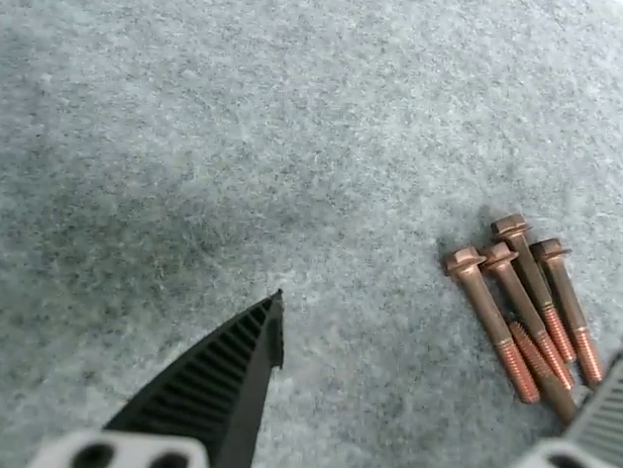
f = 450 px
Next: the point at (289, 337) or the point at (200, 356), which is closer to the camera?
The point at (200, 356)
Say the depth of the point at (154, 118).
21.1 centimeters
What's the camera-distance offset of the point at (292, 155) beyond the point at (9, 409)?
6.4 centimeters
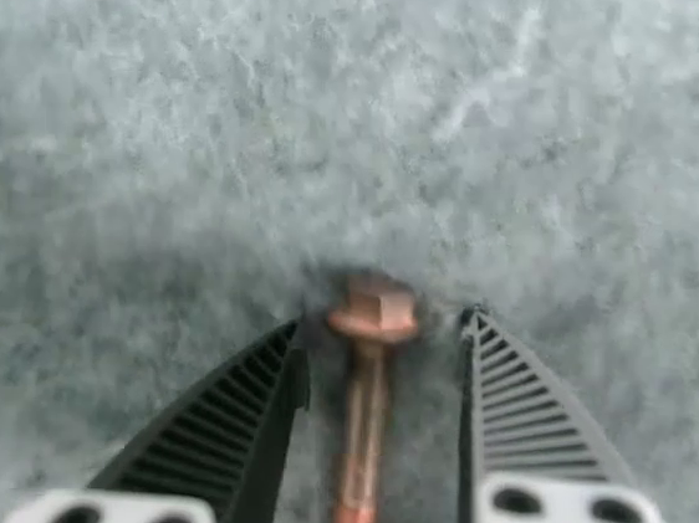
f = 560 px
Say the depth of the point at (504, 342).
11.2 centimeters
